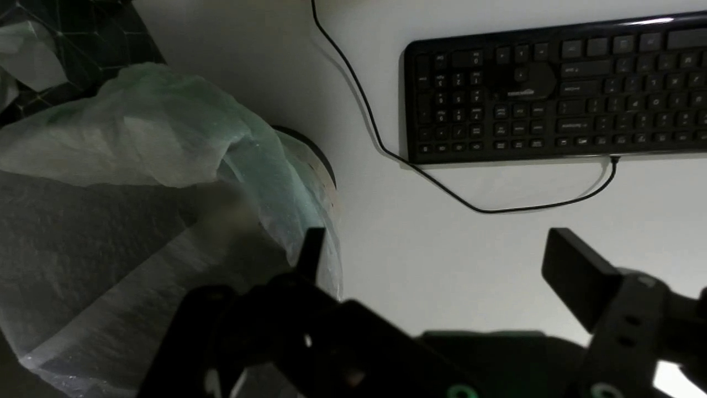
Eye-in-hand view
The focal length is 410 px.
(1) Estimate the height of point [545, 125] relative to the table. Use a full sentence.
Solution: Measured up from the table, point [545, 125] is at 2.1 cm.
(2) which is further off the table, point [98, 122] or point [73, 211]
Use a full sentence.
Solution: The one that's higher is point [98, 122].
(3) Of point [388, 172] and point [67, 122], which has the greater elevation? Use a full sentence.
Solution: Of point [388, 172] and point [67, 122], point [67, 122] is higher.
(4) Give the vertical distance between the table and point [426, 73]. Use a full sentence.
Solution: Point [426, 73] is 1.5 cm above the table.
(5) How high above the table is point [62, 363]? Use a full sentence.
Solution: Relative to the table, the height of point [62, 363] is 26.6 cm.
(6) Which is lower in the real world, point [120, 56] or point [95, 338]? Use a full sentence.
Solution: Of point [120, 56] and point [95, 338], point [120, 56] is lower.
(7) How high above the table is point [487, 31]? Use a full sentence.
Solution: Measured up from the table, point [487, 31] is at 0.0 cm.
